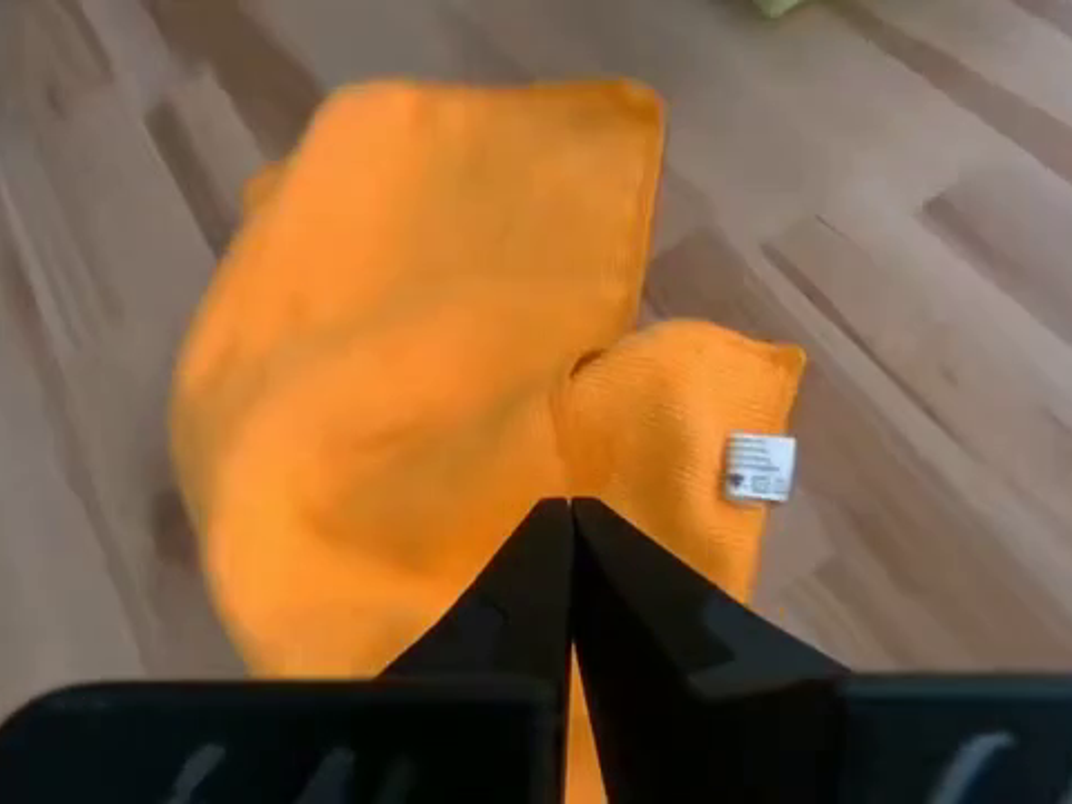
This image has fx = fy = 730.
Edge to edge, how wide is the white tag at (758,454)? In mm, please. 21
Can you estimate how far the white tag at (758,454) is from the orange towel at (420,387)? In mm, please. 118
